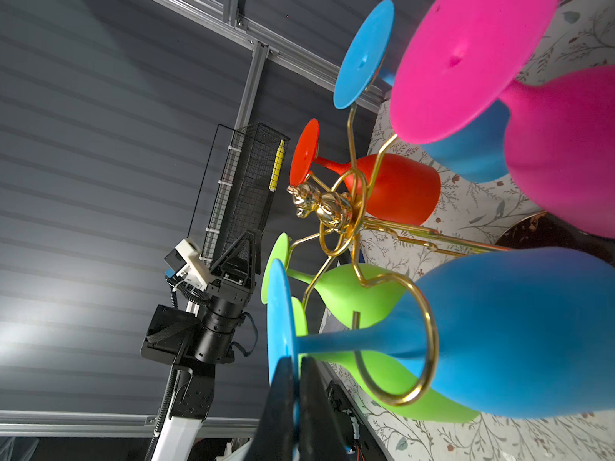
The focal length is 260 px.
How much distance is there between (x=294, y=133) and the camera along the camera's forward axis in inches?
29.70

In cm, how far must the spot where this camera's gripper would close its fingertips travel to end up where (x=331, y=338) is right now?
1.9

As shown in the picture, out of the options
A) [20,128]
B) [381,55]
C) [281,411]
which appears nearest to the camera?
[281,411]

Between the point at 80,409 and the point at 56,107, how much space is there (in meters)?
0.703

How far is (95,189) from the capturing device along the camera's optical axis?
60.5 centimetres

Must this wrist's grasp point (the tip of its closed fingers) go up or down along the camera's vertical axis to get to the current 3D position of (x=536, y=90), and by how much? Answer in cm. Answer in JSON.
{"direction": "up", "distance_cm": 12.1}

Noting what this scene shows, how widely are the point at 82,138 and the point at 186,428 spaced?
0.627 meters

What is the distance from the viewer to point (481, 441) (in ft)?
1.132

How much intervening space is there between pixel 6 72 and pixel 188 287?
0.625 metres

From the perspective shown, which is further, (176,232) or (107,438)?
(107,438)

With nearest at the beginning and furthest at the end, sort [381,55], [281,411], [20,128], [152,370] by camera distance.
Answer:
[281,411] → [381,55] → [20,128] → [152,370]

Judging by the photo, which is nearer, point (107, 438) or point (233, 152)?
point (233, 152)

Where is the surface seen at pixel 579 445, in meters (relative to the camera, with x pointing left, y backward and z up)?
(-0.267, -0.269, -0.197)

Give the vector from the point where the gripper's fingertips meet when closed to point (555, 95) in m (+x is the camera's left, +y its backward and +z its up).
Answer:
(-0.138, -0.047, 0.116)

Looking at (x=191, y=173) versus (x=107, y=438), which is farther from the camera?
(x=107, y=438)

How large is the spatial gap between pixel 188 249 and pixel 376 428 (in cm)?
46.7

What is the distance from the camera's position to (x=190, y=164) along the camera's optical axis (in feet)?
2.198

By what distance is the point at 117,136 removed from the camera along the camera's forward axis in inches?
23.88

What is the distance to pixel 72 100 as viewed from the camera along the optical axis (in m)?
0.568

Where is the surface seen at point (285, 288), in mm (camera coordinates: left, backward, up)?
(9, -104, -22)

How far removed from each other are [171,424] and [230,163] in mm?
534

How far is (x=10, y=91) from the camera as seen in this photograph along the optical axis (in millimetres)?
530

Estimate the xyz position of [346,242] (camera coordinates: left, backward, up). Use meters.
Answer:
(-0.031, -0.207, -0.009)

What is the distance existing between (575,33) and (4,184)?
1057 millimetres

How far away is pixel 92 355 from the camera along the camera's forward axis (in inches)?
25.44

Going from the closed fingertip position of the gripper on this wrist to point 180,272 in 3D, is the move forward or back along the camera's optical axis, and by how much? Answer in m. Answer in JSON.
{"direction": "forward", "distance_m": 0.304}

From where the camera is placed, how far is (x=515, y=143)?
16.0cm
